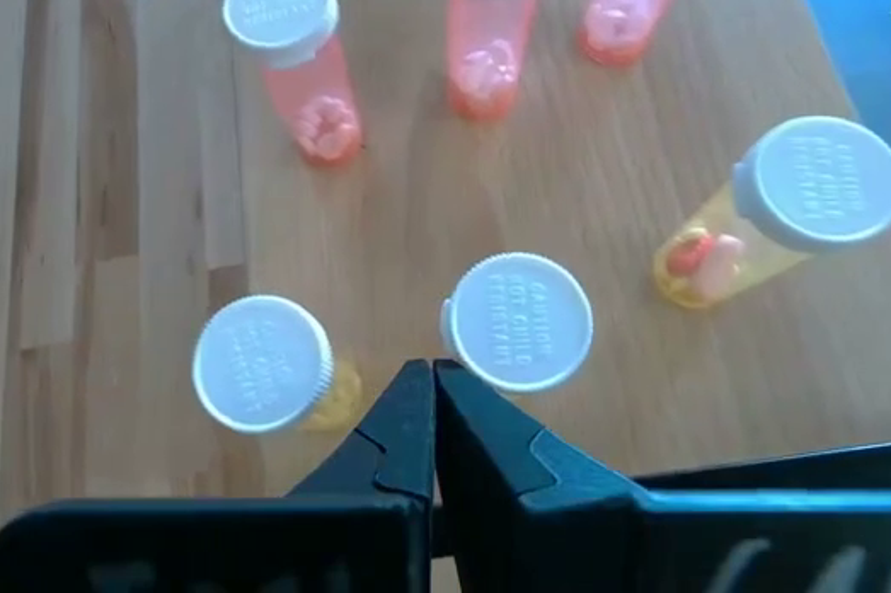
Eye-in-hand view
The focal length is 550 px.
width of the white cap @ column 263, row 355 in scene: 2.6cm
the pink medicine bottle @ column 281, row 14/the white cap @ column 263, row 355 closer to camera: the white cap
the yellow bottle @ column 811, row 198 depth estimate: 10.2cm
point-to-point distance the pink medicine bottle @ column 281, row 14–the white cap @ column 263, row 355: 8.0cm
